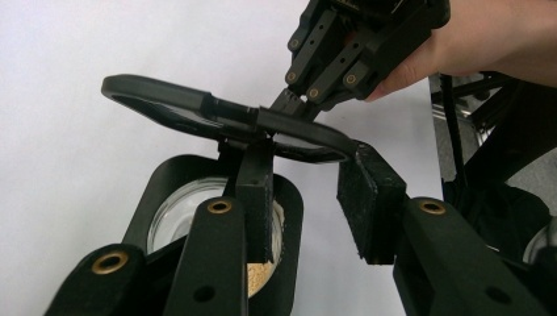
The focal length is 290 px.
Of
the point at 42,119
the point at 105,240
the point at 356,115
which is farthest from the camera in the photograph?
the point at 356,115

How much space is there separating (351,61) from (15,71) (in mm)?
276

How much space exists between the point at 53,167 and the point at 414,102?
0.342 m

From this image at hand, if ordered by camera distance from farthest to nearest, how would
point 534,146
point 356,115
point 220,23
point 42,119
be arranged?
point 534,146 → point 220,23 → point 356,115 → point 42,119

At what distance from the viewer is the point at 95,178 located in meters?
0.207

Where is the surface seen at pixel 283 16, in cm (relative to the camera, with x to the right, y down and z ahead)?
(0.6, -17.5, 35.0)

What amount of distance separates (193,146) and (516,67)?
10.19 inches

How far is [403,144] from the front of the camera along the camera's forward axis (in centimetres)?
28.4

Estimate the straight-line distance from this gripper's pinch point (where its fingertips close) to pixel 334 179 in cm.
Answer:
14.3

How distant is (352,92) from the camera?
16.0 cm

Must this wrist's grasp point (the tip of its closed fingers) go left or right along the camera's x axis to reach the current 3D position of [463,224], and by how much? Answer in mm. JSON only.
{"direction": "right", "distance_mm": 33}

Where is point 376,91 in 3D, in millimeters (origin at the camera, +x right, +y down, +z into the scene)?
(63, -43, 182)

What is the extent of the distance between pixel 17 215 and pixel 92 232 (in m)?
0.048

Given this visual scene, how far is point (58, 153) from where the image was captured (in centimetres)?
21.1

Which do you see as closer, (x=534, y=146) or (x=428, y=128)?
(x=428, y=128)

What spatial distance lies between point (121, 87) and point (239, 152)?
6.7cm

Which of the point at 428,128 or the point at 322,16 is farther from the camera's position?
the point at 428,128

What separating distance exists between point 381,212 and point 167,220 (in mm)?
73

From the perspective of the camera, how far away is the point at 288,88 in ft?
0.619

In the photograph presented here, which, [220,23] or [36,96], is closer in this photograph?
[36,96]

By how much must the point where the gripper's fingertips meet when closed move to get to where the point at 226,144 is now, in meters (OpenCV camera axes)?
(-0.035, -0.009, 0.024)

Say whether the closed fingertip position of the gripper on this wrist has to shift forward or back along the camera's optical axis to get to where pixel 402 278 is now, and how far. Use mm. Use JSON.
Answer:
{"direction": "back", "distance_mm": 39}

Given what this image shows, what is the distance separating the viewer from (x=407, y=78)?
174mm

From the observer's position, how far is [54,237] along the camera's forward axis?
0.183 meters

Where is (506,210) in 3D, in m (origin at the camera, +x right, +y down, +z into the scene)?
(0.252, 0.057, 0.313)

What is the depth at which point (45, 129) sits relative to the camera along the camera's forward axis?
21.9cm

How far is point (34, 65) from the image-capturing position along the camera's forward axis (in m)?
0.246
